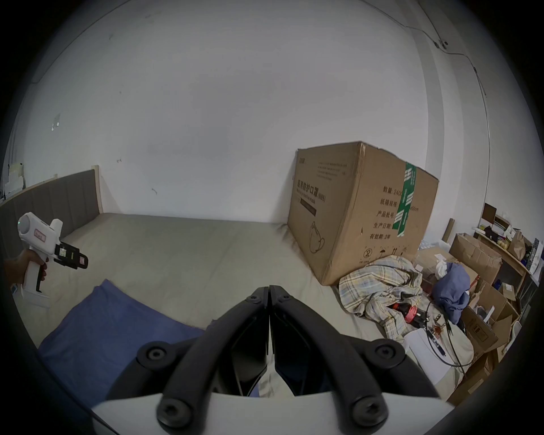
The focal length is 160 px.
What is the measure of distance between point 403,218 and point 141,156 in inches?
57.71

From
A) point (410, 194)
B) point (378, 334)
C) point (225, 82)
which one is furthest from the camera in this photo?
point (225, 82)

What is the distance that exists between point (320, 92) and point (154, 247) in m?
1.300

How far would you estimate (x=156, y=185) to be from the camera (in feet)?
2.881

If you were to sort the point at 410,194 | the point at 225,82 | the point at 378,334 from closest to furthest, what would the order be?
the point at 378,334 → the point at 410,194 → the point at 225,82

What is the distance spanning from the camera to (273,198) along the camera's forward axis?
1.040 meters

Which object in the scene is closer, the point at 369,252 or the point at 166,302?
the point at 166,302

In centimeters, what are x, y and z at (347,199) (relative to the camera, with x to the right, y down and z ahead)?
(22.6, -5.5, 44.6)

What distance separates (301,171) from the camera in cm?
86.8

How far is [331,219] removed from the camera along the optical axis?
532 millimetres

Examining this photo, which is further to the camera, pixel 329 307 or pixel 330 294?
pixel 330 294

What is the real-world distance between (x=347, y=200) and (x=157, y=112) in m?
1.173

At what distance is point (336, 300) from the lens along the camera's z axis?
0.463 metres

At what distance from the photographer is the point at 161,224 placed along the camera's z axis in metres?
0.809

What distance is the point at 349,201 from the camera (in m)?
0.438

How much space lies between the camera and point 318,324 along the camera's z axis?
2.41 inches

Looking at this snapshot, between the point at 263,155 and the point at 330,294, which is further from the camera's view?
the point at 263,155

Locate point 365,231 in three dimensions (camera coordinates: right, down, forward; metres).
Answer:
(0.307, 0.045, 0.474)

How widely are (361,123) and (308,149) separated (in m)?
0.590

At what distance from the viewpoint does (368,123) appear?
92.9 centimetres

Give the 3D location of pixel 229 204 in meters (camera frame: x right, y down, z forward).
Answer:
(-0.275, -0.088, 1.006)

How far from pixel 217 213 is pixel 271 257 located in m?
0.524

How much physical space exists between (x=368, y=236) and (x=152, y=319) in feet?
2.286
